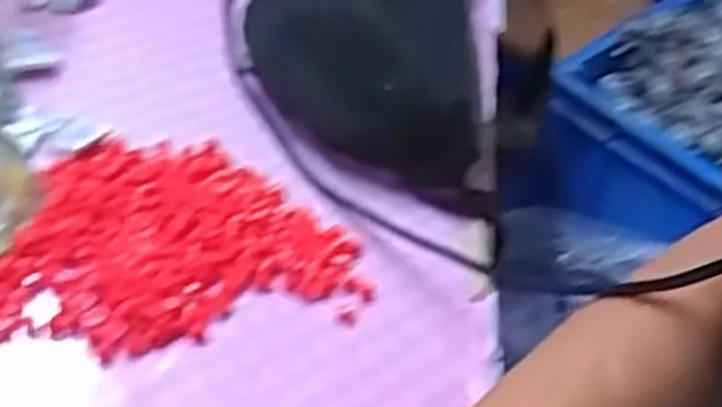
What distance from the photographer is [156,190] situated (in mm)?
574

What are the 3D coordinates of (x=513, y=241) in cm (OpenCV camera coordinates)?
(15.0, 3.7, 99.6)

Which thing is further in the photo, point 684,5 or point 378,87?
point 684,5

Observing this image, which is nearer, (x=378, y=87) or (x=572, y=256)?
(x=378, y=87)

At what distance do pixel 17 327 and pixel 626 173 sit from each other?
0.665m

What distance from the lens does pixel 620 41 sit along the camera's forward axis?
3.532 feet

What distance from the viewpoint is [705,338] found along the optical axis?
416 mm

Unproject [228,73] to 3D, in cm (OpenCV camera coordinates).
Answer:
(-9.0, -8.8, 67.8)

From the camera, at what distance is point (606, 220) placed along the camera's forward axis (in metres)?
0.997

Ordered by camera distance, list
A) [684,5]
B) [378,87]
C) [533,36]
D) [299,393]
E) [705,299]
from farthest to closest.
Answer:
[684,5] > [533,36] > [378,87] > [299,393] > [705,299]

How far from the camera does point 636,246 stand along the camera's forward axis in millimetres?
999

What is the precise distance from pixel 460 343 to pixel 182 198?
0.175 m

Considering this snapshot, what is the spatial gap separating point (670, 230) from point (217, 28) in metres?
0.518

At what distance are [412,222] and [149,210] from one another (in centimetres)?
15.2

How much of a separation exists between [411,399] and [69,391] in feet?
0.557

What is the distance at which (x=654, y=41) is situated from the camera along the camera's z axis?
3.554ft

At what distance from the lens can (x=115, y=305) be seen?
20.34 inches

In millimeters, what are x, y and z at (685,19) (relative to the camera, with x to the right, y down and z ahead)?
(363, -206, 1129)

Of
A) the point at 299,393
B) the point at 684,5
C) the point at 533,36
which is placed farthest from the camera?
the point at 684,5

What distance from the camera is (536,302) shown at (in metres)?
1.009

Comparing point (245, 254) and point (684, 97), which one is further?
point (684, 97)

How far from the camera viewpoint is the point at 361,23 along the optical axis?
655 millimetres

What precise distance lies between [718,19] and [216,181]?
30.39 inches
